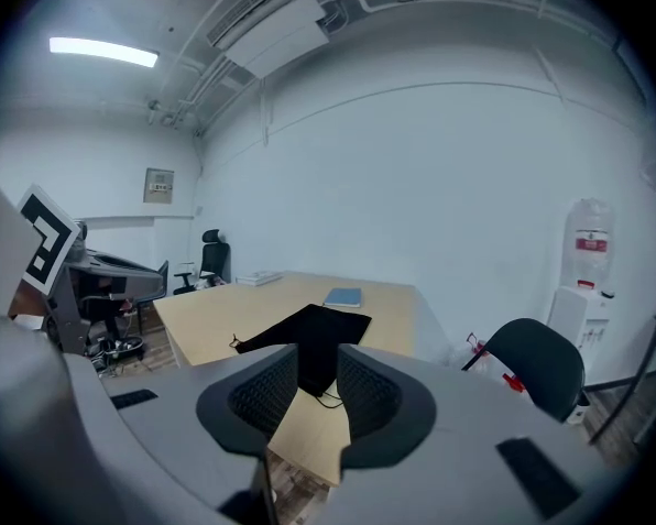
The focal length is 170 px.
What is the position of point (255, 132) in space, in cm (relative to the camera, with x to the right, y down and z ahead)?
(-84.8, -157.0, 158.0)

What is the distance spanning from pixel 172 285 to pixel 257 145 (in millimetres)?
2532

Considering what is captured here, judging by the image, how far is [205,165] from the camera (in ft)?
7.713

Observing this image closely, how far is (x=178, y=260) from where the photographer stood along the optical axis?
2.235 m

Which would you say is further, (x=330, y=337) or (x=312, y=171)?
(x=312, y=171)

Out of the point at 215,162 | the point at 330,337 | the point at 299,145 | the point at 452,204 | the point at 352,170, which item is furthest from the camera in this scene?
the point at 215,162

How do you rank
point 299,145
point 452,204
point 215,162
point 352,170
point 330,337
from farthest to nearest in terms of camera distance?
point 215,162 > point 299,145 > point 352,170 > point 452,204 > point 330,337

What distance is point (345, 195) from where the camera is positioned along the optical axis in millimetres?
1115

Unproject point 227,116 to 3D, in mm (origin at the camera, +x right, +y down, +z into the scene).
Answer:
(-1693, -2530, 1986)

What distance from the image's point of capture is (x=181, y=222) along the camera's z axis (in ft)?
7.508

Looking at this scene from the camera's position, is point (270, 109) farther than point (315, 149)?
Yes

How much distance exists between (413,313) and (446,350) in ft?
2.011

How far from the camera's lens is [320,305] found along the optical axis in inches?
25.85

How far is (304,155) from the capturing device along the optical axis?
1.256 metres

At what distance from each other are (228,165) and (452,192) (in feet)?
8.416

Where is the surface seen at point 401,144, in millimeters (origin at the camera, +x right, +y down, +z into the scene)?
(478, -750, 889)

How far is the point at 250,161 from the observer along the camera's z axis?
1.637 metres

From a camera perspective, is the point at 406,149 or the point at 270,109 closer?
the point at 406,149

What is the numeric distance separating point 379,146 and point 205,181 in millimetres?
2933

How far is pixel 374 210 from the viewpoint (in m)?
1.026

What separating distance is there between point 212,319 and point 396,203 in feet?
3.601

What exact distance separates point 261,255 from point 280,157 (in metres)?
0.988

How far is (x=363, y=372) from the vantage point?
0.241 feet
